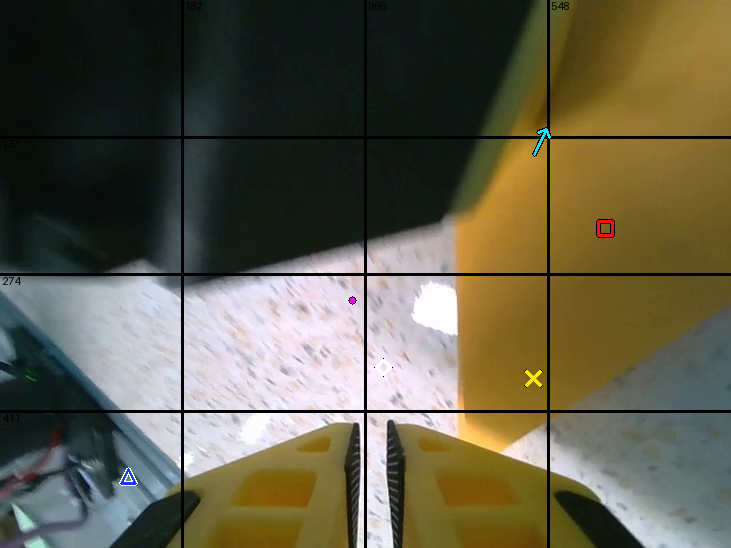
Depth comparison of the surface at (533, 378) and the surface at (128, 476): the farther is the surface at (128, 476).
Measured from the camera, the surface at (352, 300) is 12.7 cm away.
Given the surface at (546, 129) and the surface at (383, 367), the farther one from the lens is the surface at (383, 367).
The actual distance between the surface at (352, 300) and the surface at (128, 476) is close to 27.8 cm.
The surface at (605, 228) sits 8.1 cm from the camera.
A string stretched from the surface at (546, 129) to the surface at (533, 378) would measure 5.2 cm.
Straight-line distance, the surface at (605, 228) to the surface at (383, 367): 6.8 cm.
